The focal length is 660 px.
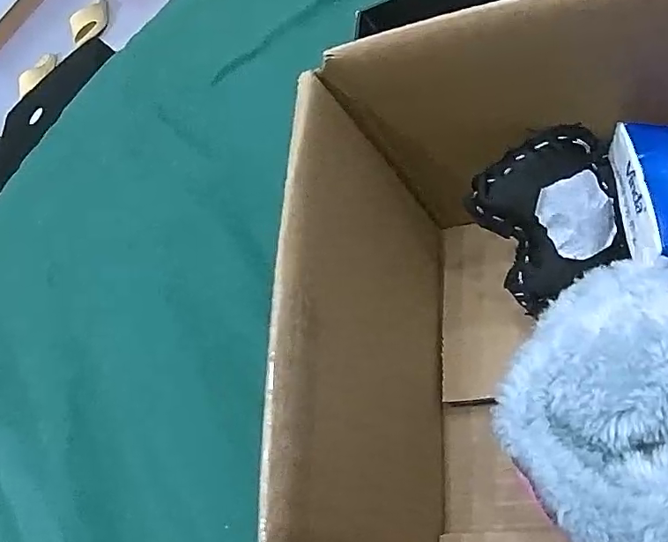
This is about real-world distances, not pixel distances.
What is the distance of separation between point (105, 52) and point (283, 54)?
2.963 feet

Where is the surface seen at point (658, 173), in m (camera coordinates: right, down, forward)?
(0.085, -0.029, 0.159)

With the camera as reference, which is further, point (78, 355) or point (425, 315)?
point (78, 355)

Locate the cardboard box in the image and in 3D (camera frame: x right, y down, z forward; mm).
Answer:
(359, 434), at (6, 40, 159)

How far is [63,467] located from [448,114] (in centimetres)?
28.5

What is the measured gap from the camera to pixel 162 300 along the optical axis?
0.35 meters

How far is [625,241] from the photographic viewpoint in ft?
0.60

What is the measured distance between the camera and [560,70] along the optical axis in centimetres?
17.0

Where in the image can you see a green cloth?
[32,362]

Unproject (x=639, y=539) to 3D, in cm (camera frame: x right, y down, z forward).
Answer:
(6.2, 5.3, 11.4)

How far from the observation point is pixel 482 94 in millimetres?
182

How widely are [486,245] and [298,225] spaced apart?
97mm

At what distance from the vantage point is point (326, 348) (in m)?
0.16

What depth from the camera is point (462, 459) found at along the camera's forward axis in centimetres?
20.2

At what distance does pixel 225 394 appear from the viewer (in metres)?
0.29

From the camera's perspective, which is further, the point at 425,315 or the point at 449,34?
the point at 425,315

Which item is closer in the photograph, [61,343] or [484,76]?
[484,76]

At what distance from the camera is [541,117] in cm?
18.6

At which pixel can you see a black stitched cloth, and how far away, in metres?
(543, 204), 0.183 metres

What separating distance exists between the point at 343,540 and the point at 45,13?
251.5 centimetres
